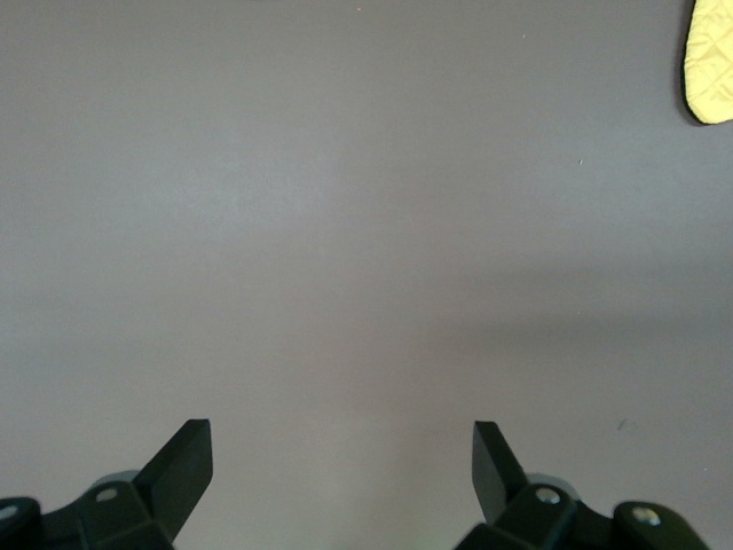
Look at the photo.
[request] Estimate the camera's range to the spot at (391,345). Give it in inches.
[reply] 24.6
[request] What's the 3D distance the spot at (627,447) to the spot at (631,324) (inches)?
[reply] 7.1
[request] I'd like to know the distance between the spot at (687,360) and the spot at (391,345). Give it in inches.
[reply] 16.3
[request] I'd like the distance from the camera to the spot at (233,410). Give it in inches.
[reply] 25.5
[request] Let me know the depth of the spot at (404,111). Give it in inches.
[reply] 23.1
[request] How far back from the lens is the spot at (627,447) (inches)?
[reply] 24.9
